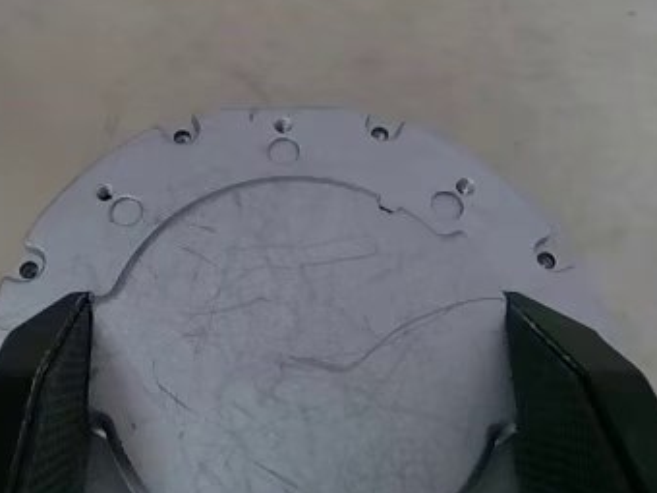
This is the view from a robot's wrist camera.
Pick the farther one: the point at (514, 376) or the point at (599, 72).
point at (599, 72)
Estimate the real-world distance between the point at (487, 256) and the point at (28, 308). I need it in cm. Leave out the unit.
6
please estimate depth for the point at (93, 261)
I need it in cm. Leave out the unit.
10
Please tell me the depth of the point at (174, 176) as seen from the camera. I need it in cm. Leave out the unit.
11
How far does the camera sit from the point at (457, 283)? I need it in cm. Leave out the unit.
11
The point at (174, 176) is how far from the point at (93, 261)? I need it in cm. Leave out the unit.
2
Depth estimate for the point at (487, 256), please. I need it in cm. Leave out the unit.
11
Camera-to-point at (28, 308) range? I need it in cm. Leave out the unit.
10
